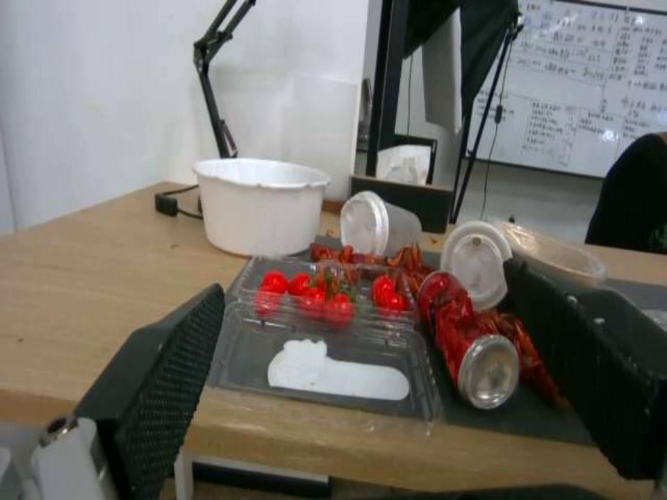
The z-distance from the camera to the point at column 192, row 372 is 94 mm.
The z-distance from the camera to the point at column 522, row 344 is 338 mm.
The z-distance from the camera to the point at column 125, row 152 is 846 mm.
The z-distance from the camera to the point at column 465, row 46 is 1233 mm.
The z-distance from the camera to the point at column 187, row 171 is 853 mm.
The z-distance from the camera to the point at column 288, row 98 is 798 mm.
